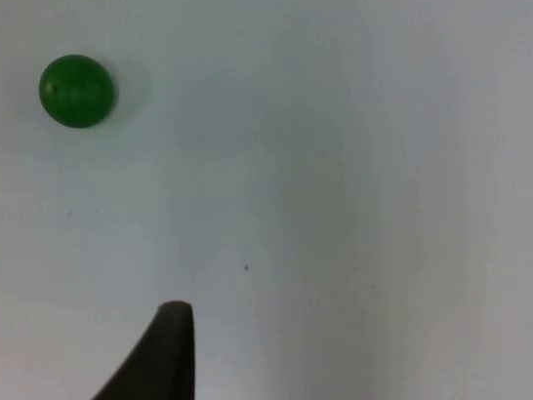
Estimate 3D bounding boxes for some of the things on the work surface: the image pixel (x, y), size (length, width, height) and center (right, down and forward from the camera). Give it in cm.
green ball: [75, 91], [4.2, 4.0, 3.8], [-11.3, -6.2, 35.9] cm

